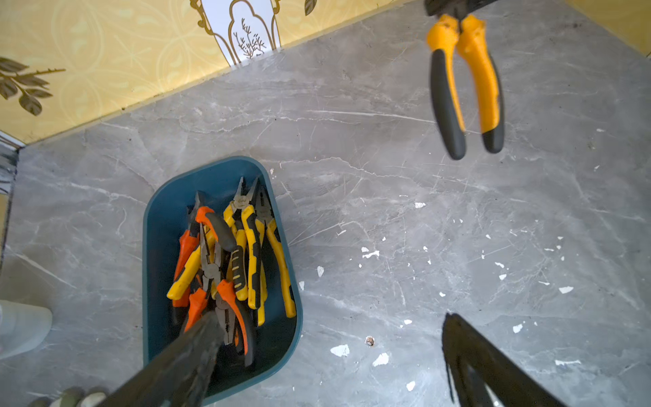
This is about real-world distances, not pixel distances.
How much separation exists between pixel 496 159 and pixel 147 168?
571 millimetres

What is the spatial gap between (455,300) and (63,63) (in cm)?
69.7

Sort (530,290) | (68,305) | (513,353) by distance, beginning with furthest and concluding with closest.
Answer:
(68,305), (530,290), (513,353)

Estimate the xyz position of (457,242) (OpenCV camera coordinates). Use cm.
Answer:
(17.4, 5.7, 30.5)

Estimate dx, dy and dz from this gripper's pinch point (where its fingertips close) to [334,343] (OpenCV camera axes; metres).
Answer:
(0.008, 0.115, 0.179)

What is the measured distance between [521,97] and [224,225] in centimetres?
49.6

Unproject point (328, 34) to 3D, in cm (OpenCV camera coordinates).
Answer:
(0.1, -32.4, 48.6)

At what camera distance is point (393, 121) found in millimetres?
386

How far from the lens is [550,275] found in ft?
0.92

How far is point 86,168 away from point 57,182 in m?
0.05

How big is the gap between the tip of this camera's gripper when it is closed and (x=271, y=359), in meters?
0.20

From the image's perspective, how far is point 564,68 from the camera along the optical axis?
398mm

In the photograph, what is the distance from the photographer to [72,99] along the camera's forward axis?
0.43 meters

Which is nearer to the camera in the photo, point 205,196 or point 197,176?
point 197,176

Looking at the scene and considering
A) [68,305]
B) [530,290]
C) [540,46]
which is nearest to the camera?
[530,290]

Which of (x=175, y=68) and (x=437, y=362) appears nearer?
(x=437, y=362)

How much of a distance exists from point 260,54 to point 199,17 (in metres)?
0.12

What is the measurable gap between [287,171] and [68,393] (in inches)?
14.74

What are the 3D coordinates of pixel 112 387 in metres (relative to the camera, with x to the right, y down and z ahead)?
(-0.262, 0.218, 0.277)

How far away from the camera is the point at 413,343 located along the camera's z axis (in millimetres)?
267

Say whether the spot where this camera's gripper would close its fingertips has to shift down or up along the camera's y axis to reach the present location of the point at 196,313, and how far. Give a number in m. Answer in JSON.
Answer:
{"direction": "down", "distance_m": 0.066}

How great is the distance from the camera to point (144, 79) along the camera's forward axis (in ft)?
1.48

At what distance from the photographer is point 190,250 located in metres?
0.29

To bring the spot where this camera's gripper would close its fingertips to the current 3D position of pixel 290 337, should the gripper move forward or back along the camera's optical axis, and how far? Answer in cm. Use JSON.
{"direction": "forward", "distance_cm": 17.8}

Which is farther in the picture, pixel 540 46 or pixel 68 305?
pixel 540 46

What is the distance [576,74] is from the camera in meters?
0.39

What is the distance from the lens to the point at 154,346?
232mm
